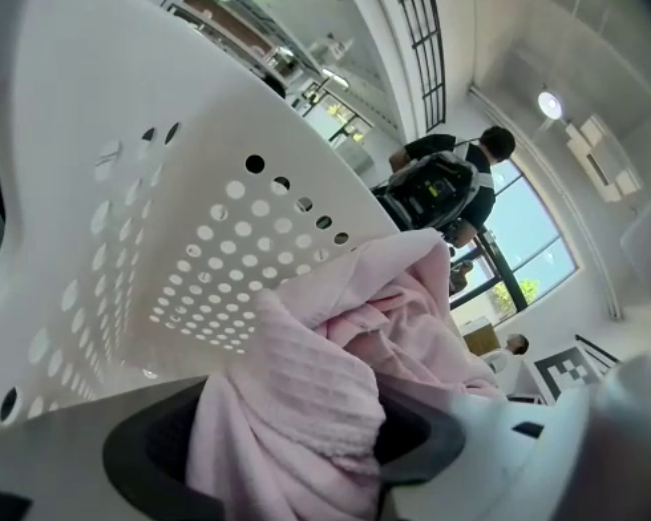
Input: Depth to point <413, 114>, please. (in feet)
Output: 12 ft.
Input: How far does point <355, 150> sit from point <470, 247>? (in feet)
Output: 12 ft.
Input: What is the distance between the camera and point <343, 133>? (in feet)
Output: 19 ft.
